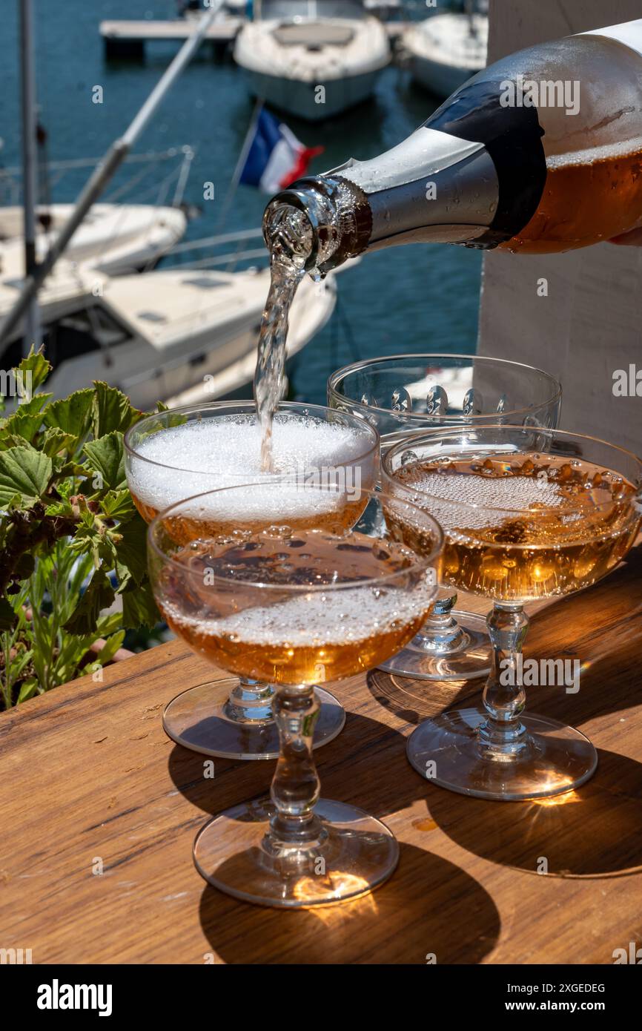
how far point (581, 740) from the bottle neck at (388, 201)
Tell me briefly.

Around 0.209 m.

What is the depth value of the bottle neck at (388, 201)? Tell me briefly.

Looks like 0.661 m.

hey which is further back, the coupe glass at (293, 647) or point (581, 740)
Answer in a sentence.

That's point (581, 740).

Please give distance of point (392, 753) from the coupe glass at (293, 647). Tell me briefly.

Estimated: 0.134 m.

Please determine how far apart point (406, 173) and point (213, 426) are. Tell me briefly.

About 0.145 m.

